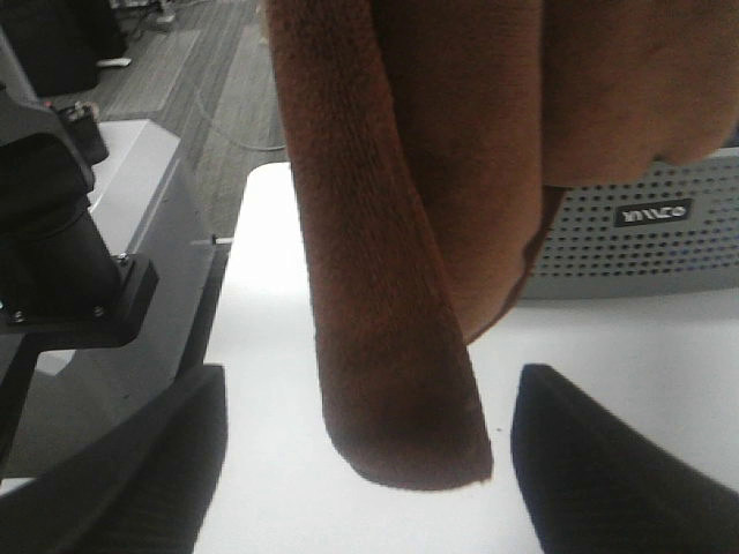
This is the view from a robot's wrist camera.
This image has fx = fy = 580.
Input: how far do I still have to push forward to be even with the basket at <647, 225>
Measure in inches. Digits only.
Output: 12.9
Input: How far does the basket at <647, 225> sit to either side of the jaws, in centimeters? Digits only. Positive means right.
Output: +22.3
